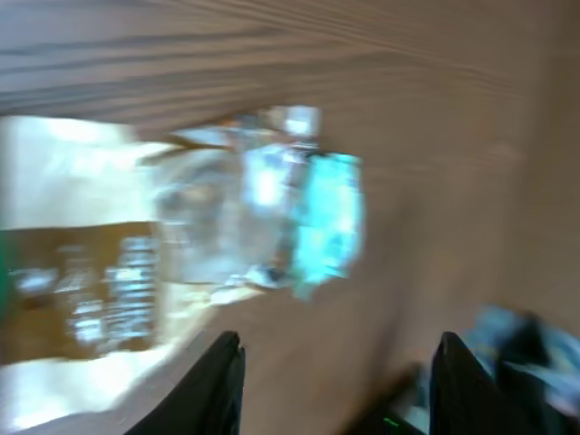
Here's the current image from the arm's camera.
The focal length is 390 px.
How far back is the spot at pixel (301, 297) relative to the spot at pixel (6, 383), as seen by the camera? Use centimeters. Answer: 16.9
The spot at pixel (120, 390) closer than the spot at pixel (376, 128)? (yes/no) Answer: Yes
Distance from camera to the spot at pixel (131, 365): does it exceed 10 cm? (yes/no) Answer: Yes
